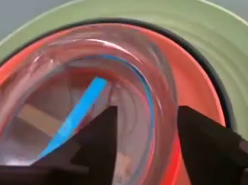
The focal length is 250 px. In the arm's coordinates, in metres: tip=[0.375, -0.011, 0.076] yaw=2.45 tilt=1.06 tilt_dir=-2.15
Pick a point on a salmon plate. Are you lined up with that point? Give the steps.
Salmon plate: pixel (198, 88)
Spot straight below the gripper: (159, 163)
Offset right in the picture ≈ 0.032 m
Offset up in the picture ≈ 0.045 m
Picture right, in the arm's axes = (cos(yaw), sin(yaw)) = (cos(2.45), sin(2.45)) = (-0.770, 0.638)
Picture up, in the arm's axes = (-sin(yaw), cos(yaw)) = (-0.638, -0.770)
Move = offset right × picture right + offset up × picture up = 0.032 × (-0.770, 0.638) + 0.045 × (-0.638, -0.770) = (-0.053, -0.014) m
New position = tip + move = (0.375, -0.011) + (-0.053, -0.014) = (0.322, -0.025) m
Distance to move = √((-0.053)² + (-0.014)²) = 0.055 m
Lined up (within 0.02 m)? 0.055 ≥ 0.02, so no
